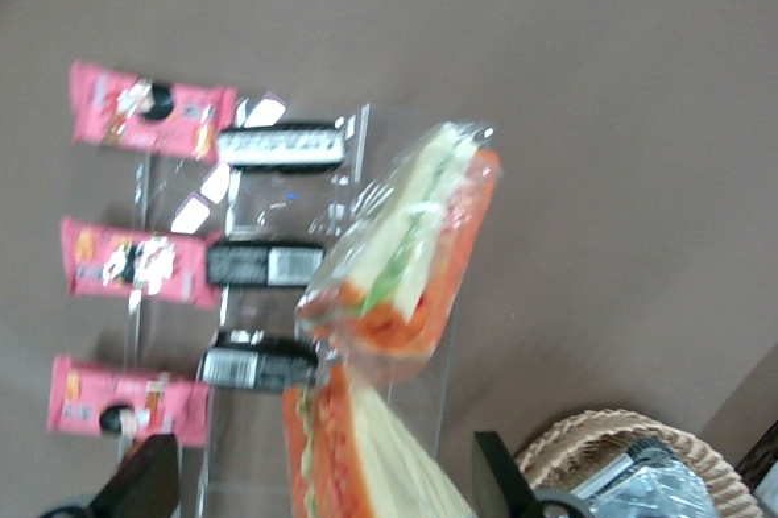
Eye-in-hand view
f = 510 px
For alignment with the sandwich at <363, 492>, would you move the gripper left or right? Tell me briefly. Right, as far as I can tell.
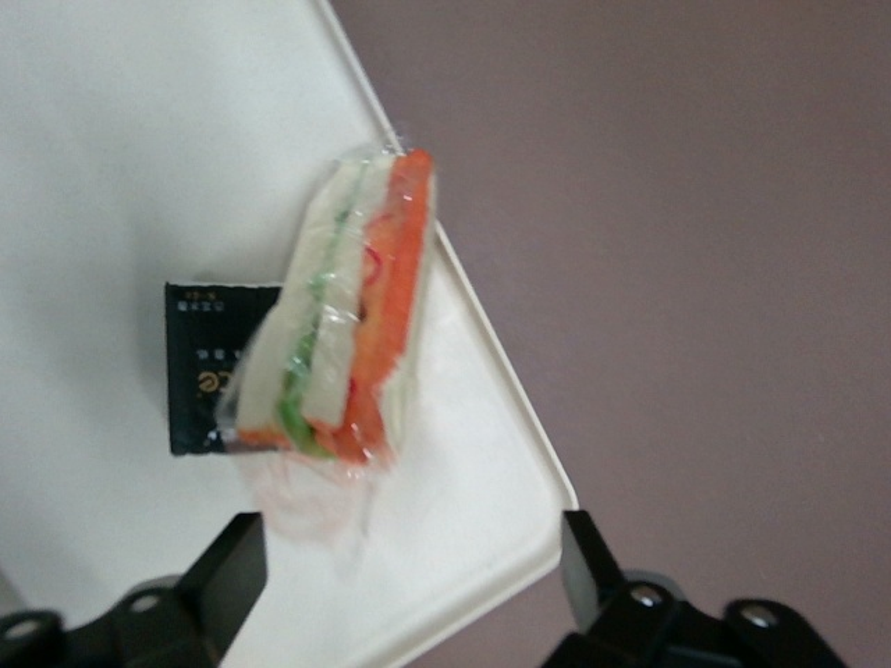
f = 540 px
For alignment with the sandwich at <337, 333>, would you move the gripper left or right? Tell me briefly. Left, as far as I can tell.
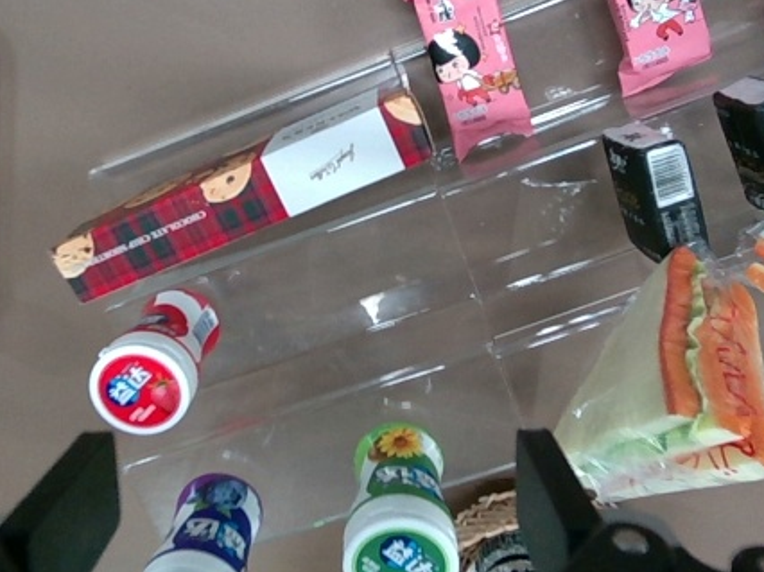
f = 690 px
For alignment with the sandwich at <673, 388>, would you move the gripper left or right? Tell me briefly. Right, as far as I can tell.
